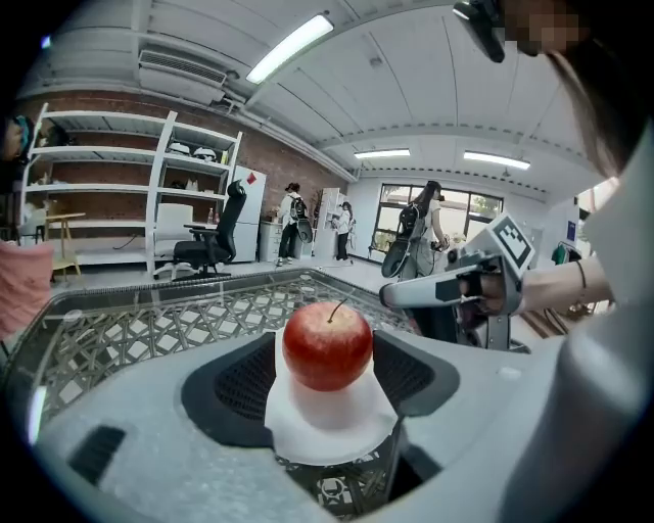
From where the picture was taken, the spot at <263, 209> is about 117.7 inches away.
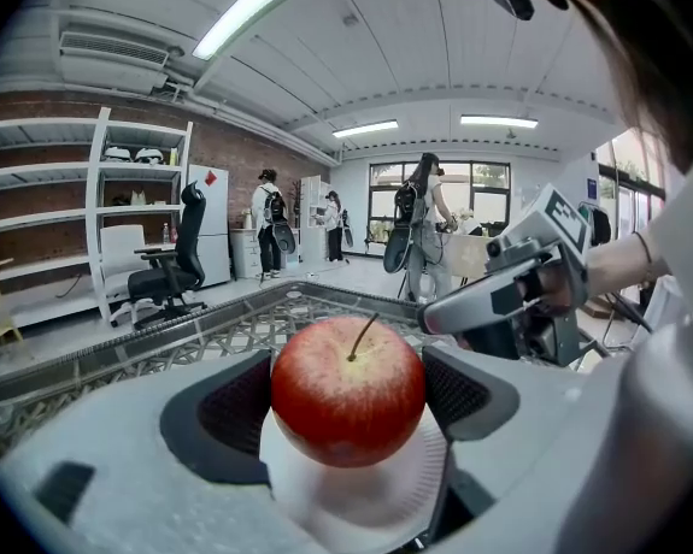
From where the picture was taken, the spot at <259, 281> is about 97.4 inches away.
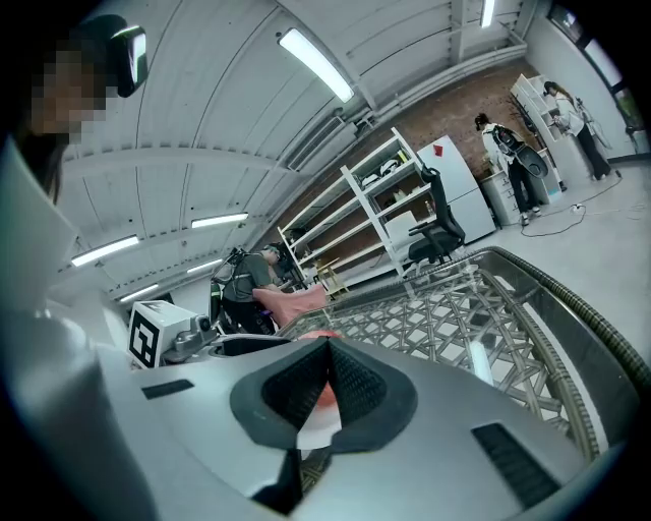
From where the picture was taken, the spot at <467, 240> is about 68.7 inches away.
